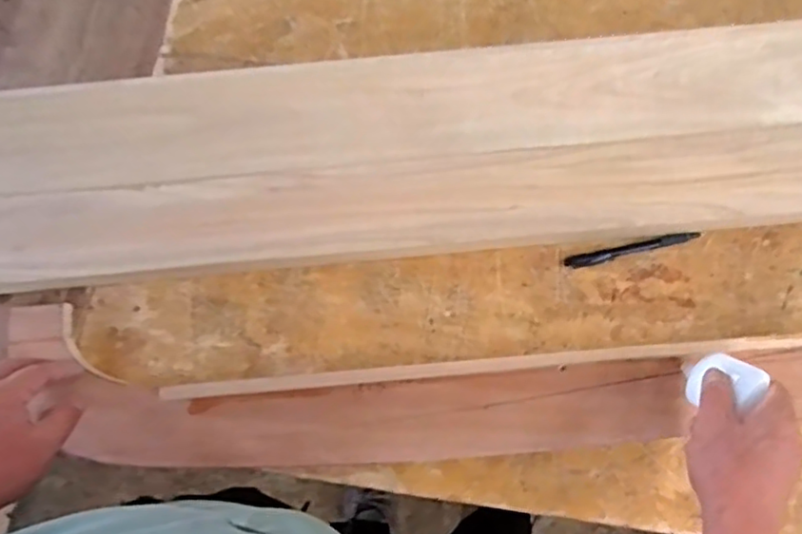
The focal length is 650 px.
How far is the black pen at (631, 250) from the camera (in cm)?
61.4
